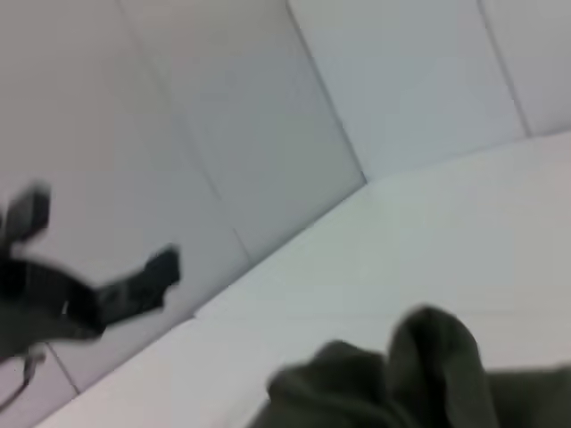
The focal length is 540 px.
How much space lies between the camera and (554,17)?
2.883ft

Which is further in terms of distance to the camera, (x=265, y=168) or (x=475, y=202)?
(x=265, y=168)

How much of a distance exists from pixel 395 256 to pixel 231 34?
610mm

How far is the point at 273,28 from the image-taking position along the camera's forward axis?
116.5cm

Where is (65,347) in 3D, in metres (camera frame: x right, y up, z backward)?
(-0.335, -0.196, -0.812)

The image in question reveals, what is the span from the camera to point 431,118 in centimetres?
110.3

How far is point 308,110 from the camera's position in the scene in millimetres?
1201

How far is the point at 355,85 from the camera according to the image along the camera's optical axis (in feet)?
3.87

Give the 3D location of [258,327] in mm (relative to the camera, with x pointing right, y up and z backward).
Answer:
(-44, -152, -734)

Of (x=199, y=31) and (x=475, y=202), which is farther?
(x=199, y=31)

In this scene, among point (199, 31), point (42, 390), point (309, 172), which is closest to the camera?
point (42, 390)

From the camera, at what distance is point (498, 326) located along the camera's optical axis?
0.46m

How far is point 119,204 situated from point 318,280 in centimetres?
35.8

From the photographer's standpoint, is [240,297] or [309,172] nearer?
[240,297]

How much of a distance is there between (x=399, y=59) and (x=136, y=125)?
52.8 centimetres

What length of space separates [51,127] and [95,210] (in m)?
0.14

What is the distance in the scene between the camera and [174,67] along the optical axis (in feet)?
3.29

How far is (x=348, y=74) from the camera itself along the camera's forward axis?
46.41 inches

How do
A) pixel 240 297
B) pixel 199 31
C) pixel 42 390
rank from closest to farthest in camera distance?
pixel 42 390, pixel 240 297, pixel 199 31

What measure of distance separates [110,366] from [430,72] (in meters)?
0.78

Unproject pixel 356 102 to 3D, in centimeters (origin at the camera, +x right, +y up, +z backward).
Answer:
(14.5, 25.1, -120.1)

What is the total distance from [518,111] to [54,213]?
0.81 m

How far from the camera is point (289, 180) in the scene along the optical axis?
1.14 metres
